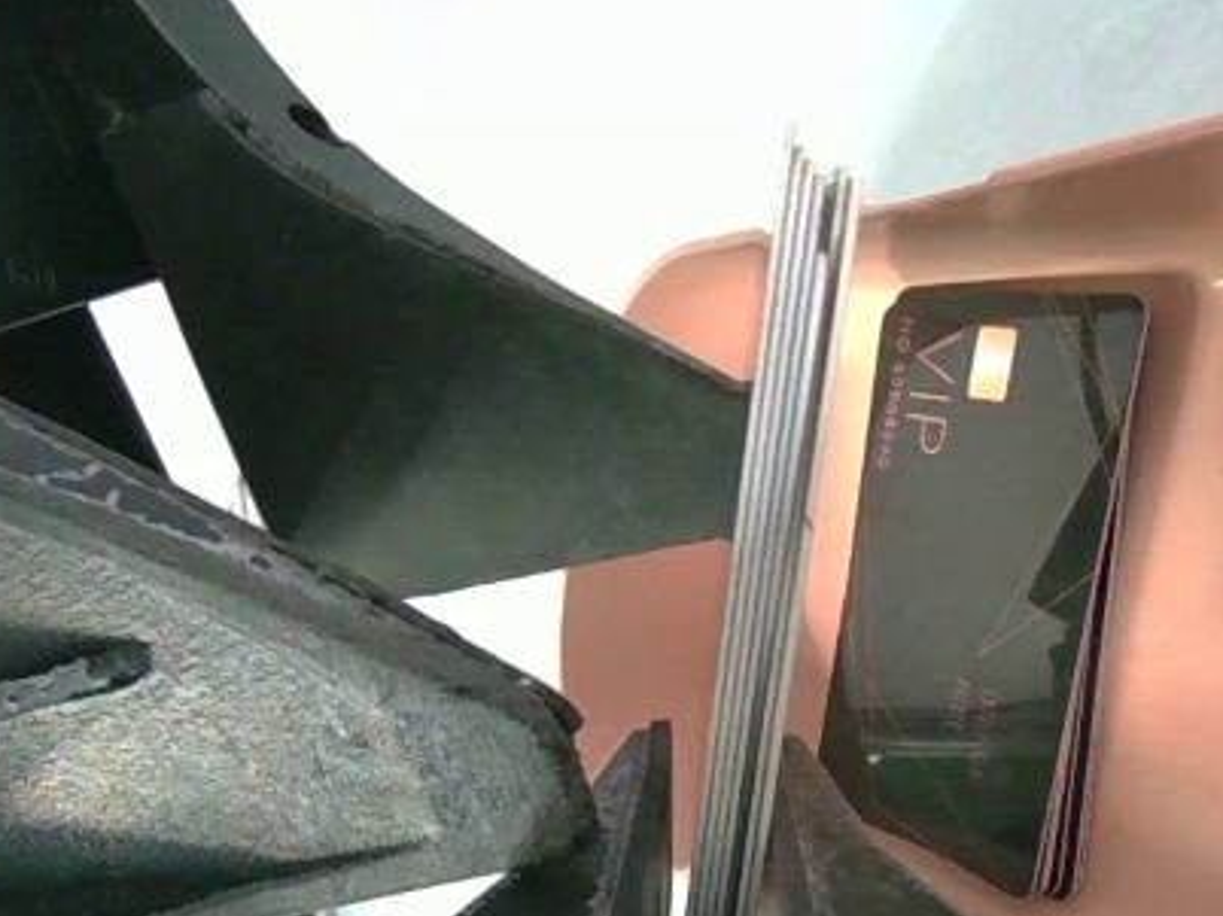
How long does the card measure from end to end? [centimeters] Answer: 8.5
